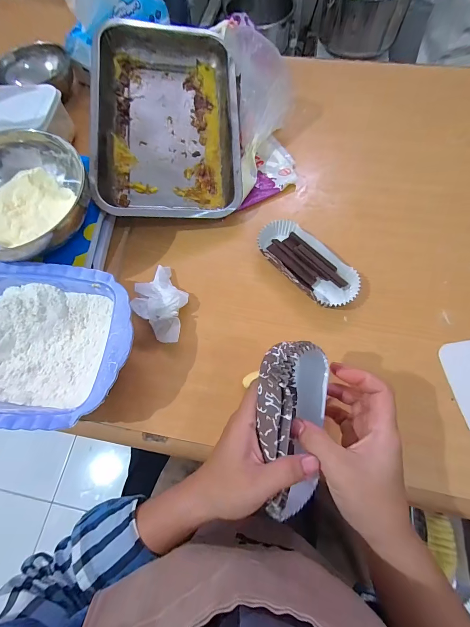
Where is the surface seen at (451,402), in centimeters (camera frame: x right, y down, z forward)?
(24.7, 10.2, 34.0)

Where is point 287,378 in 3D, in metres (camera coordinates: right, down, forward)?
(0.040, 0.049, 0.225)

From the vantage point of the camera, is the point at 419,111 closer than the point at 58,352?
No

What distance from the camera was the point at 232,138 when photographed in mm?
434

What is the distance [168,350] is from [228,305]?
9.7cm

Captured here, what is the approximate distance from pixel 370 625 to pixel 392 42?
72.95 inches

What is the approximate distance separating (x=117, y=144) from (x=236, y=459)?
0.451m

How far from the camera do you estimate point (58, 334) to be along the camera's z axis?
1.205 ft

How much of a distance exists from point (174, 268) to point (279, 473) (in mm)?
295

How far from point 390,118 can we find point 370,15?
46.44 inches

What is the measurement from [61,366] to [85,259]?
0.139 metres

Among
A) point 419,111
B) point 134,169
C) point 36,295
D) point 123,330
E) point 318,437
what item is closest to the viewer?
point 318,437

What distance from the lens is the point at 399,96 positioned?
0.511m

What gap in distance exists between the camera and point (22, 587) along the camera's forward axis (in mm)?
255

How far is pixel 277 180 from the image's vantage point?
462mm

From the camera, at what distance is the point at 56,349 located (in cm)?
36.2

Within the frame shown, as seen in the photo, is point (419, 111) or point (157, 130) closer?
point (157, 130)

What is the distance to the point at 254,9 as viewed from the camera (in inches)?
55.29

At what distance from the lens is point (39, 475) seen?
1178 mm

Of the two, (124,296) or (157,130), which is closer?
(124,296)

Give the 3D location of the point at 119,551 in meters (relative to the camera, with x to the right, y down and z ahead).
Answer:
(-0.100, 0.206, 0.257)

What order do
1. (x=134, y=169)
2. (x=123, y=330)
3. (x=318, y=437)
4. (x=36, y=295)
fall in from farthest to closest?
(x=134, y=169), (x=36, y=295), (x=123, y=330), (x=318, y=437)

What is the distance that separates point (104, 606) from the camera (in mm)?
205
